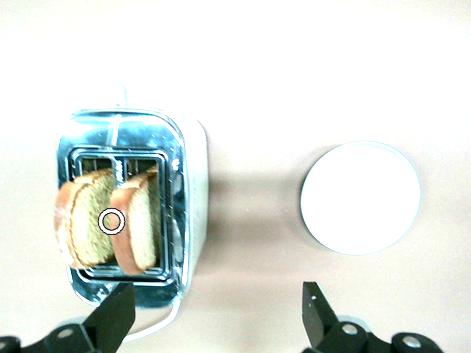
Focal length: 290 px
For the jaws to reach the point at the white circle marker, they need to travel twelve centimetres left, one centimetre up and twelve centimetres forward.
